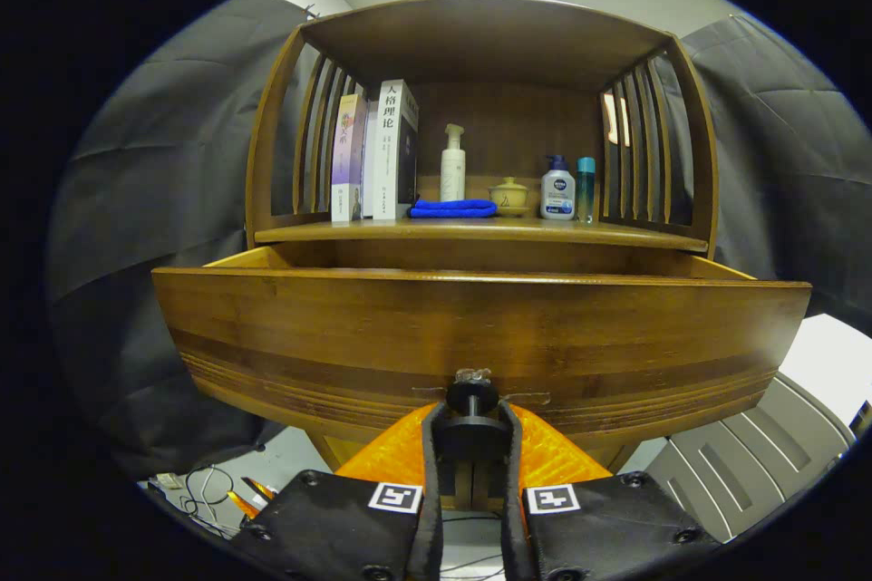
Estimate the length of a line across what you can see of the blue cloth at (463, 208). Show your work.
True size ≈ 13.4 cm
Edges: (411, 208), (496, 208)
Size in pixels = 496 - 411 = 85 px
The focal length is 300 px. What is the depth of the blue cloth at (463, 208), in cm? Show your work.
Depth = focal length × true size / size in pixels = 300 × 13.4 / 85 = 47.3 cm
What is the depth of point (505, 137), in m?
0.552
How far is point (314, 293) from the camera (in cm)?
13.5
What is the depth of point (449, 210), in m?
0.445
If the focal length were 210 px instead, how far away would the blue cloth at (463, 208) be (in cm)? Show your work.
Depth = focal length × true size / size in pixels = 210 × 13.4 / 85 = 33.1 cm
